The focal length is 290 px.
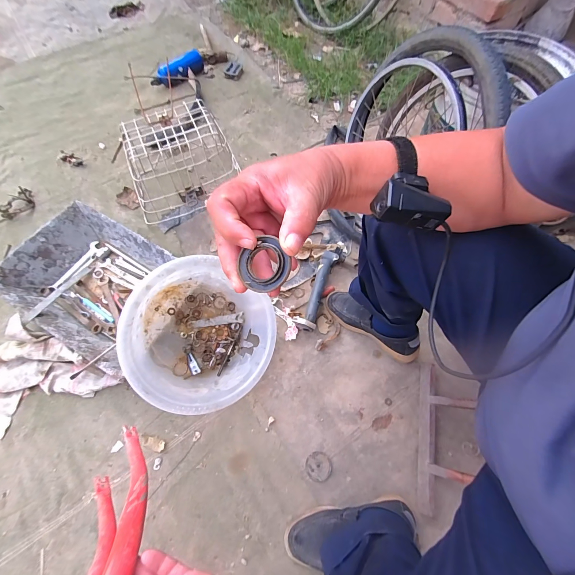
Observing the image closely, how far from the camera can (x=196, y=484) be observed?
63.6cm

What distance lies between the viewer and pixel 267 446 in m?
0.675

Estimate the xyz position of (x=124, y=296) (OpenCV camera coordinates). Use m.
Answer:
(-0.456, 0.025, 0.800)

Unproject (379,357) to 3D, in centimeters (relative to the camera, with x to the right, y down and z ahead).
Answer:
(24.5, 18.6, 76.6)

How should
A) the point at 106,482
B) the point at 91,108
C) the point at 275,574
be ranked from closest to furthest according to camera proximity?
the point at 106,482 → the point at 275,574 → the point at 91,108

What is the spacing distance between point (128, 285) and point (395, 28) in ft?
4.990

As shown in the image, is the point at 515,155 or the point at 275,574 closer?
the point at 515,155

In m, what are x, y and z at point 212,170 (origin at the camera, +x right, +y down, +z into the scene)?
(-0.274, -0.424, 1.042)

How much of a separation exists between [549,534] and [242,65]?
172.9 centimetres

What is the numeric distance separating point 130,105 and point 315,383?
1248 millimetres

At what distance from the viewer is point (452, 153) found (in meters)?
0.279

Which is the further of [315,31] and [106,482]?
[315,31]

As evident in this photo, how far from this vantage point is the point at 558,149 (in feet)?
0.710

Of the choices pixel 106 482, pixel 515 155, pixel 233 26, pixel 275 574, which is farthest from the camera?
pixel 233 26

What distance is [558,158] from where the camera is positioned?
218mm

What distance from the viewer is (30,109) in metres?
1.103

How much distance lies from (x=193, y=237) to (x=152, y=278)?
353 millimetres

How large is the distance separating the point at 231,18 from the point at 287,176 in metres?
1.693

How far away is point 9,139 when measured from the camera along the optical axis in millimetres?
1025

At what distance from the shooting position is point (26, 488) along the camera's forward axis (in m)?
0.613

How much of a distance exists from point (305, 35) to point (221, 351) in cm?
154.9

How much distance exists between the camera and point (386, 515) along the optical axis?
0.535 metres

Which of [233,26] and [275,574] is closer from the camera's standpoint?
[275,574]
